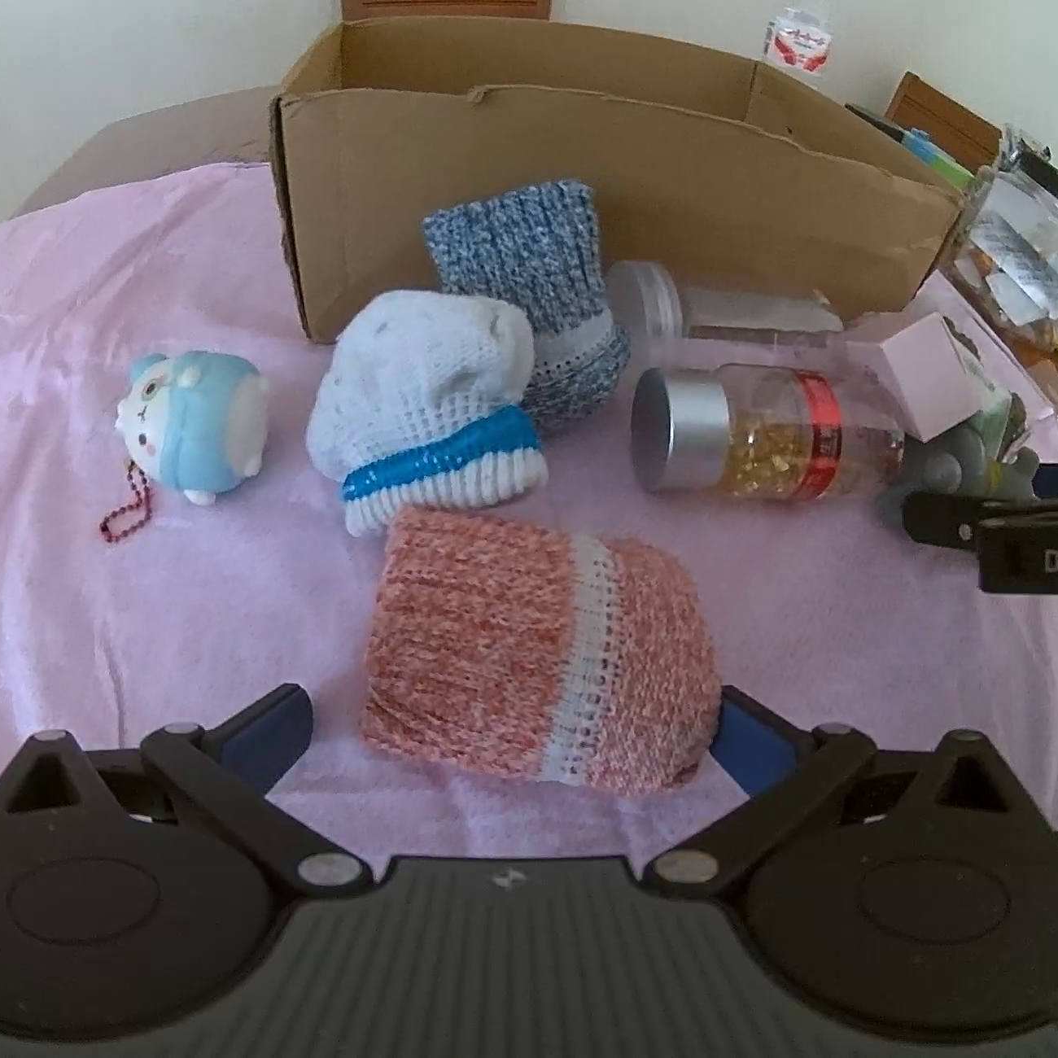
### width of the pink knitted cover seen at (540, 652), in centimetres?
Roughly 8.1 centimetres

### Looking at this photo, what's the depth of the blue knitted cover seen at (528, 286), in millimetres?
Roughly 163 millimetres

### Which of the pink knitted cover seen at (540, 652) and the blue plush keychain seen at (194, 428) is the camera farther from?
The blue plush keychain

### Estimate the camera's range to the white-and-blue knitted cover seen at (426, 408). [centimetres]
Roughly 14.5 centimetres

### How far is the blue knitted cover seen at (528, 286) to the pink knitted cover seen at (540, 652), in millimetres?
Roughly 104 millimetres

